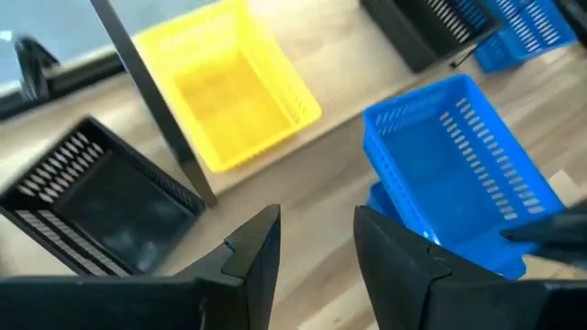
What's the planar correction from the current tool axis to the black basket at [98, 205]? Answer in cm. left by 22.8 centimeters, down by 9.5 centimeters
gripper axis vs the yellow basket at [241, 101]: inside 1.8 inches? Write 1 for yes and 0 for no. 0
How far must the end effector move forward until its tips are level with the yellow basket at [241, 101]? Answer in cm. approximately 24.3 centimeters
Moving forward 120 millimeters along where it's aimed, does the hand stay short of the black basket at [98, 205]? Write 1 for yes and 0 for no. 1
